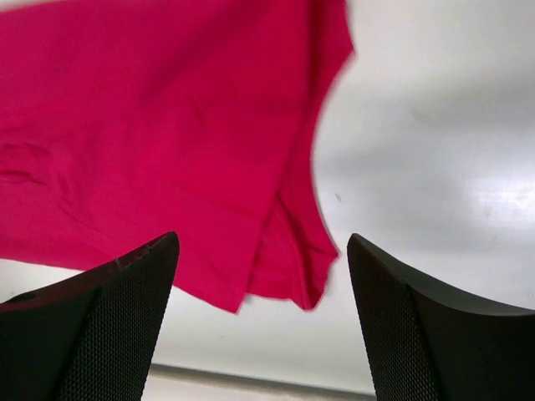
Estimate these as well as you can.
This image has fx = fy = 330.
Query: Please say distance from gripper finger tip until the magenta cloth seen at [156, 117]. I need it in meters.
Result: 0.137
